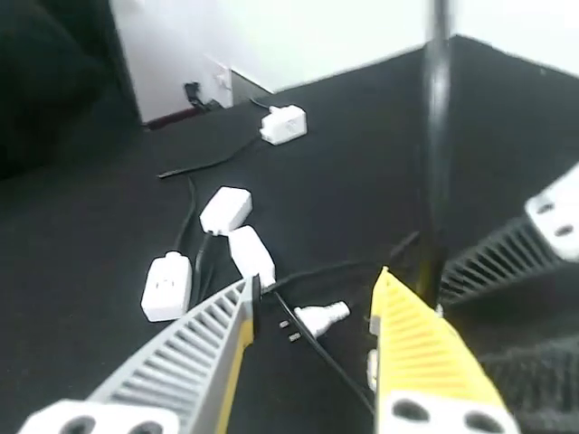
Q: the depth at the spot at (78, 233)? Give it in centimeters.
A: 38 centimeters
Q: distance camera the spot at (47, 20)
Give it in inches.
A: 18 inches
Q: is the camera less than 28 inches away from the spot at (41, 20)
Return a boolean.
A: true
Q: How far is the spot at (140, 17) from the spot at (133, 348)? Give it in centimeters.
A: 163 centimeters
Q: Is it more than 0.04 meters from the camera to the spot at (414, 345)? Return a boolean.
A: true
